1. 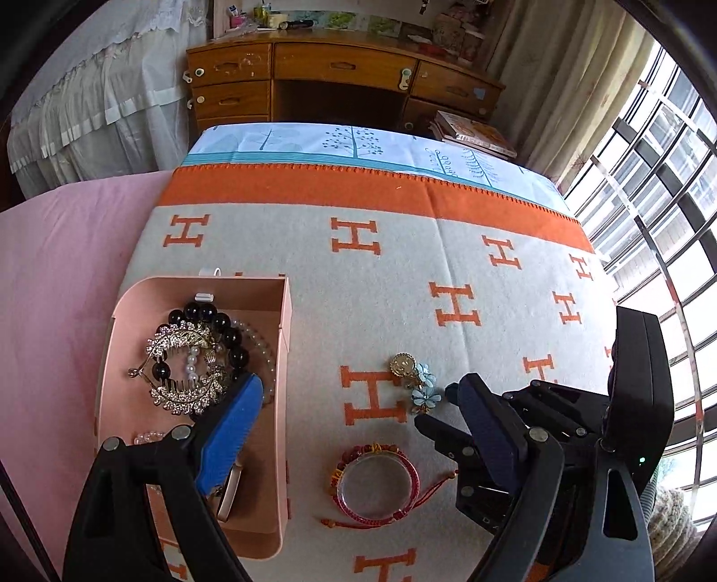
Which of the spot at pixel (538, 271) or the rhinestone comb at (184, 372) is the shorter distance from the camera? the rhinestone comb at (184, 372)
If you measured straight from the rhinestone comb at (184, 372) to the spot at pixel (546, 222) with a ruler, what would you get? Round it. 19 inches
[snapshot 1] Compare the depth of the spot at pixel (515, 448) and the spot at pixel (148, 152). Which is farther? the spot at pixel (148, 152)
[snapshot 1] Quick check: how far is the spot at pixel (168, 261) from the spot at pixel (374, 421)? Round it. 9 inches
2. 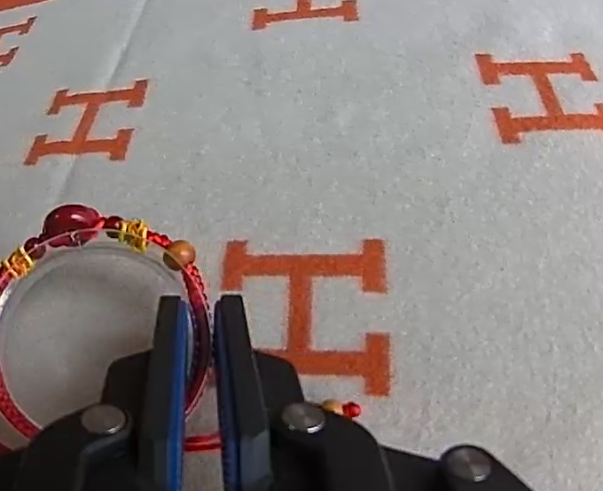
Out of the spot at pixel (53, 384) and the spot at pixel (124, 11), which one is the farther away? the spot at pixel (124, 11)
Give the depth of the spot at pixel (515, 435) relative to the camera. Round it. 5 inches
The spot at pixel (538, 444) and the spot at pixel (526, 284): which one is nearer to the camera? the spot at pixel (538, 444)
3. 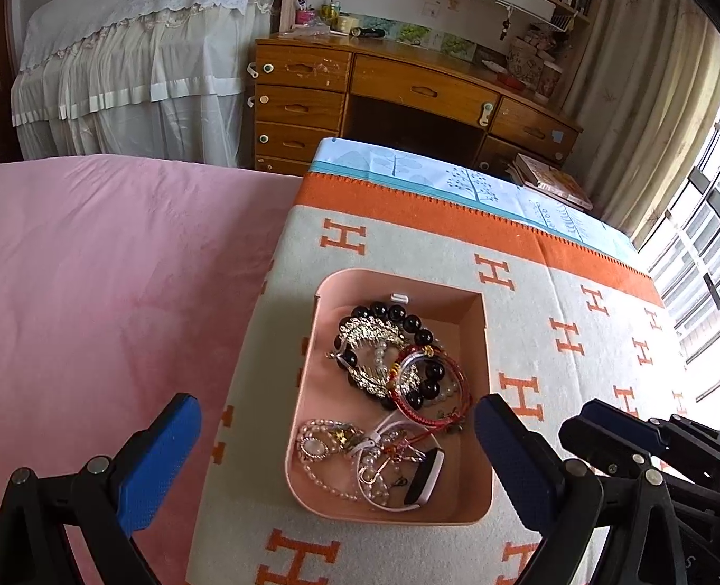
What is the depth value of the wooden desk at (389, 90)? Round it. 37 inches
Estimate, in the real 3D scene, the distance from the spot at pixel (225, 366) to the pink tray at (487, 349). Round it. 12 inches
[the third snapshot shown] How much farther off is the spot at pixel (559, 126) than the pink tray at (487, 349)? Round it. 26 inches
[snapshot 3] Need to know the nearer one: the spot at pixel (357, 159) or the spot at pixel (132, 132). the spot at pixel (357, 159)
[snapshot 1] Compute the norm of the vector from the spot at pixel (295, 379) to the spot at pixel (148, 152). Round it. 49 inches
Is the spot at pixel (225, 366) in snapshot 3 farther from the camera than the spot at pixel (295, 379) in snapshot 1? yes
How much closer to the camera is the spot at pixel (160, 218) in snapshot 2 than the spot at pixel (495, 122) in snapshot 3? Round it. 31 inches
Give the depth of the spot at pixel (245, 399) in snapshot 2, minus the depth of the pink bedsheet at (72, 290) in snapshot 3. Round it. -11 inches
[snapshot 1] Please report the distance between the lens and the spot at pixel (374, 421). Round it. 7 inches
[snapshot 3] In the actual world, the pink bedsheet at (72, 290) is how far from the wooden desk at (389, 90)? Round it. 41 inches
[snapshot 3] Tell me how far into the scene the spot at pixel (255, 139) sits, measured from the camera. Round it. 45 inches
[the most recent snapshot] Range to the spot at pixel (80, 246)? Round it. 16 inches
